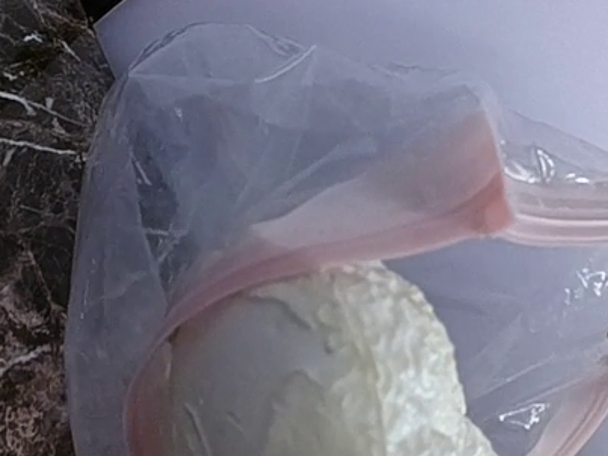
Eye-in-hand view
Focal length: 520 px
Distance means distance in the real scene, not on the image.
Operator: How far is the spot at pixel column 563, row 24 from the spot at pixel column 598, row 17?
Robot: 41 mm.
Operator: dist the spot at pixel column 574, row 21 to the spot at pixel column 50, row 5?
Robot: 522 mm.
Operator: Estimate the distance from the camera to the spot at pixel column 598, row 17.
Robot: 449 mm.
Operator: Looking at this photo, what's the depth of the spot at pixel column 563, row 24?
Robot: 461 mm.
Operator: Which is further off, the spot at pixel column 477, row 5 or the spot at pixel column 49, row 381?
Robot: The spot at pixel column 477, row 5.
